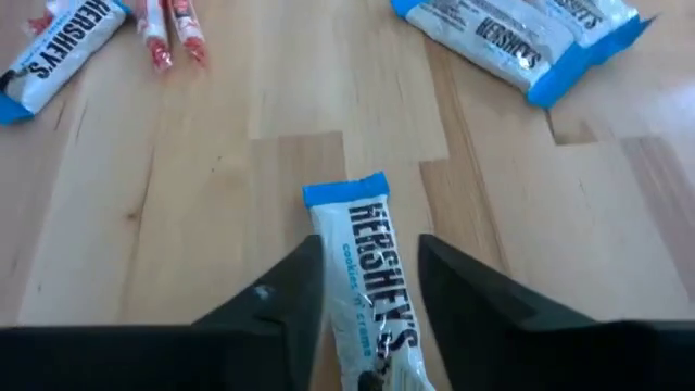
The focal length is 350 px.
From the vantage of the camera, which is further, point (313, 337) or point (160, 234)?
point (160, 234)

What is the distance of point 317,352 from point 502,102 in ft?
0.42

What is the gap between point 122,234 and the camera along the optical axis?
0.479 feet

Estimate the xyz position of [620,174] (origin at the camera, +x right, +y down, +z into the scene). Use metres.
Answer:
(0.107, -0.008, 0.136)

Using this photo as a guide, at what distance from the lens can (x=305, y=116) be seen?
0.528 ft

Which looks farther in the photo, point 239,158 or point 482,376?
point 239,158

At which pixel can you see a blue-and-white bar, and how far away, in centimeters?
[369, 284], 12.2 centimeters

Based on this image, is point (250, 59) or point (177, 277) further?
point (250, 59)

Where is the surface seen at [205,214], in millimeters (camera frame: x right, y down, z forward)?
(-58, 9, 146)

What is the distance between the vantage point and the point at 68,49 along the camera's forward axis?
0.18m

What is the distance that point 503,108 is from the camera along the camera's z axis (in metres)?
0.15

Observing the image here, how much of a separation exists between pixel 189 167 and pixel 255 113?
0.04m

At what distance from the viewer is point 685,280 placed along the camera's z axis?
12.0cm

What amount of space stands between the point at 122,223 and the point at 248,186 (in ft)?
0.18

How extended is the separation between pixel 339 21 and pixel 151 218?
0.433 ft

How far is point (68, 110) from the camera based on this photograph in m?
0.18

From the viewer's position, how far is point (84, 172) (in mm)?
160

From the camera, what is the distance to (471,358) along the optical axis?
0.240 ft
